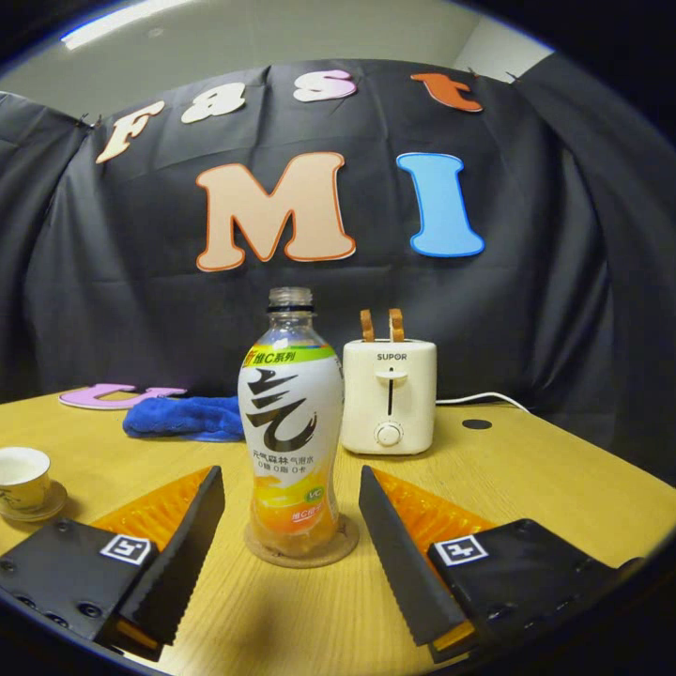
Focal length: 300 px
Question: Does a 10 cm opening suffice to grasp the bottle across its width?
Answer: yes

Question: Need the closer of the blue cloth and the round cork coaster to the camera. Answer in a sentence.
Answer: The round cork coaster is nearer the lens.

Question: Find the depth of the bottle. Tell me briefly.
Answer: Depth: 15.1 cm.

